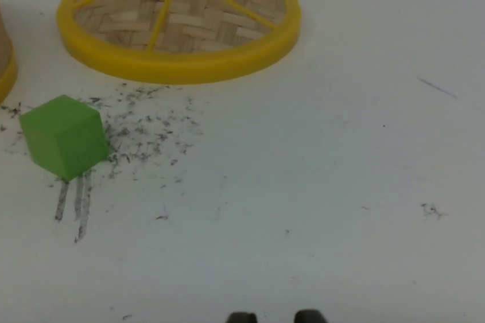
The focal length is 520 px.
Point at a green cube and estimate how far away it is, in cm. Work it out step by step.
Location: (62, 136)
Endpoints: (48, 101), (84, 173)
Size in the image = √((84 − 48)² + (173 − 101)²) = 80 px
True size ≈ 4.3 cm
Depth = focal length × true size / size in the image = 520 × 4.3 / 80 = 27.9 cm
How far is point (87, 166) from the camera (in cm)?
29.3
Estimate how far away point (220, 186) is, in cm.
28.7
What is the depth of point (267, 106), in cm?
34.2
